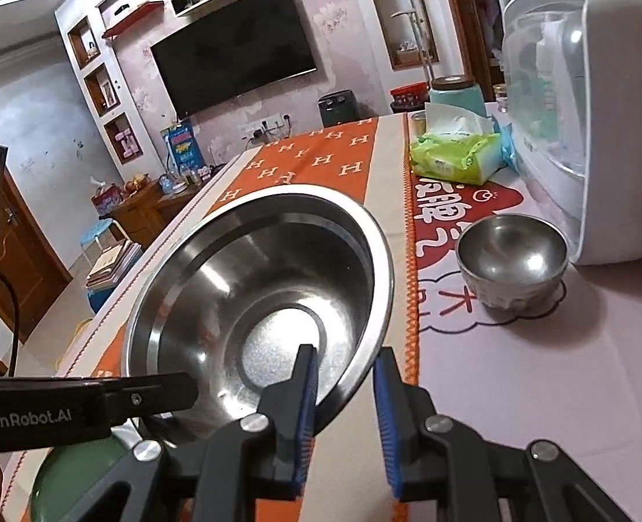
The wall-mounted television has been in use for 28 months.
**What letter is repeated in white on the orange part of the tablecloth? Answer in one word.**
H

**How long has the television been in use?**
The television has been in use for 28 months.

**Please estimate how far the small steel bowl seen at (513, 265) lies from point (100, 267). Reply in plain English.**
The distance separating the small steel bowl seen at (513, 265) and point (100, 267) is roughly 145.5 cm.

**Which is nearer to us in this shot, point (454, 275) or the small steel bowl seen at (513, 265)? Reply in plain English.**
Comparing point (454, 275) with the small steel bowl seen at (513, 265), the nearer to the camera is the small steel bowl seen at (513, 265).

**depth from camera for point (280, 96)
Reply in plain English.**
By my estimate, point (280, 96) is 212.9 cm from the camera.

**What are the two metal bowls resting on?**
A table covered with cloth

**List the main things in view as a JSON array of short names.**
["large metal bowl", "small metal bowl", "green pack of wipes", "tablecloth", "television", "black gripper", "door", "wall shelves"]

